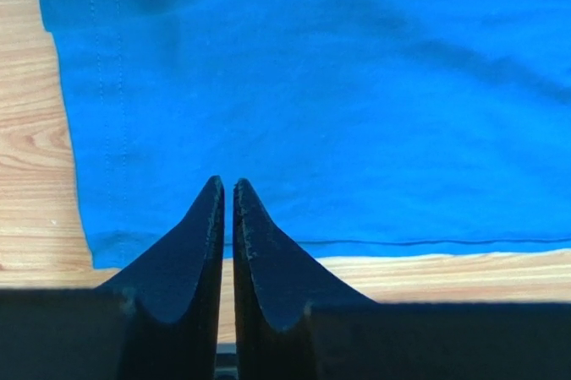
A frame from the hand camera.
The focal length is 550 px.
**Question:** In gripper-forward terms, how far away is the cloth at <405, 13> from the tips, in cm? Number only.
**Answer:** 5.8

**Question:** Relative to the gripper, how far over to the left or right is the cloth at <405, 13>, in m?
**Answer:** right: 0.056

